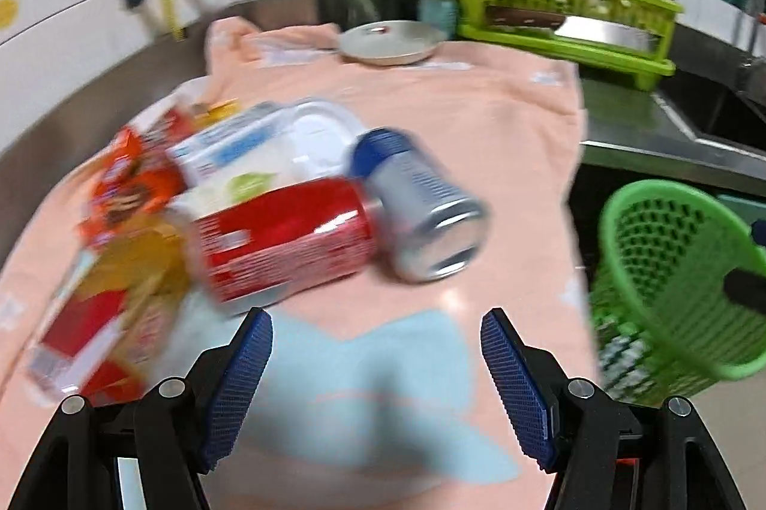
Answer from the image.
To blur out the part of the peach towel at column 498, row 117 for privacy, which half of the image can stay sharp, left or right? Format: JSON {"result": "left"}
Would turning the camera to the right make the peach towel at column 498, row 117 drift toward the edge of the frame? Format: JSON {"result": "no"}
